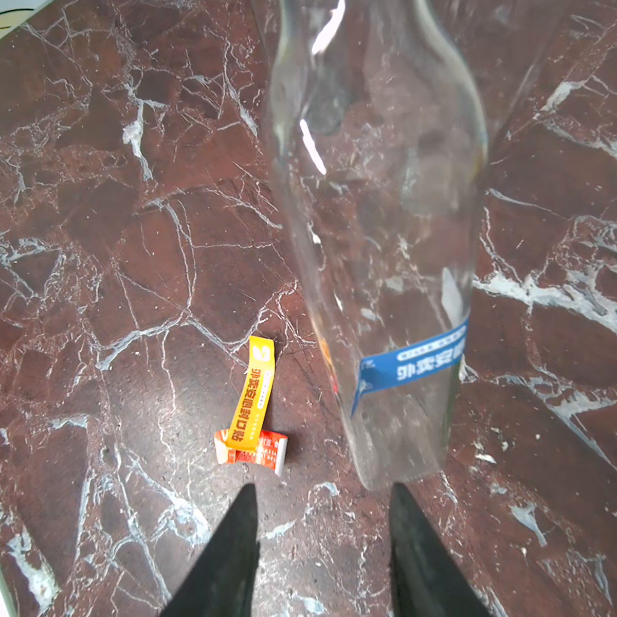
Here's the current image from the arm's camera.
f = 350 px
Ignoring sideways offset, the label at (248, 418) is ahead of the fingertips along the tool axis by 12.0 cm.
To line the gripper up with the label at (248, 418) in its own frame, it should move 5.2 cm to the left and 8.7 cm down.
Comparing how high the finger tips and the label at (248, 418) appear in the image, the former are lower.
